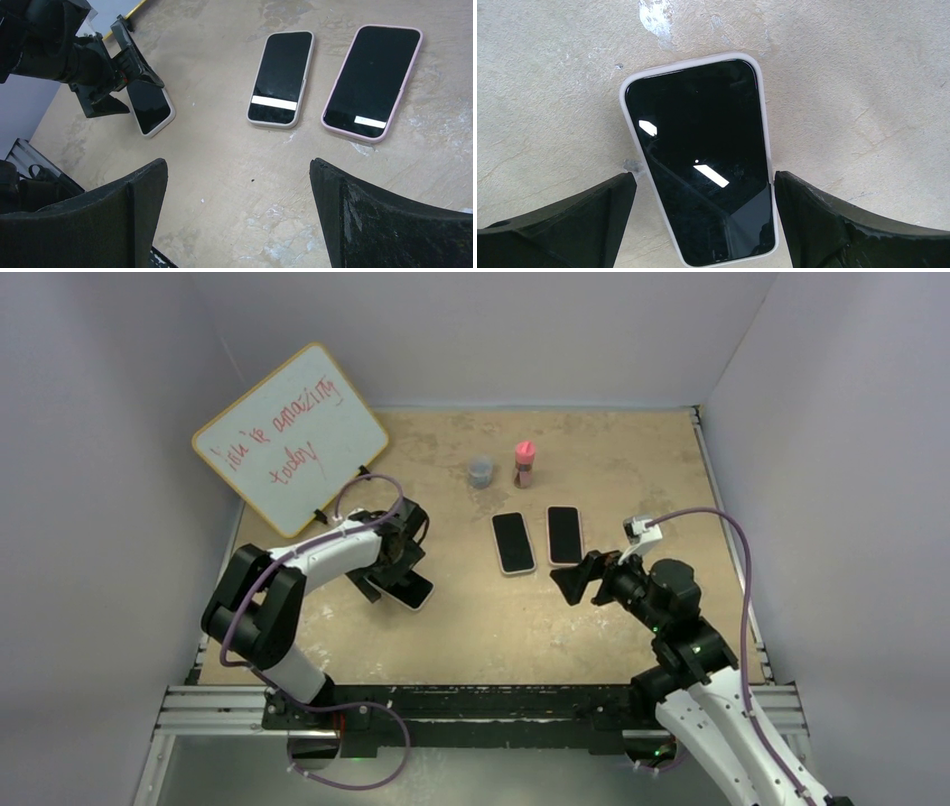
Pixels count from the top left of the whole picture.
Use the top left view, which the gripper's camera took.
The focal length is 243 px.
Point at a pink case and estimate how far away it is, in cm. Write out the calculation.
Position in the image: (372, 81)
Opposite edges: (341, 67), (403, 91)
Span in pixels = sqrt((403 - 341)^2 + (91 - 67)^2) = 66 px
True span: about 7.6 cm
Distance = focal length * true span / span in pixels = 243 * 7.6 / 66 = 28.0 cm
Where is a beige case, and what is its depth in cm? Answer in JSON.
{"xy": [281, 78], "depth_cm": 34.6}
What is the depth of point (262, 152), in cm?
33.6
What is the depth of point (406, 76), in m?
0.27
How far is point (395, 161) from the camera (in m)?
0.26
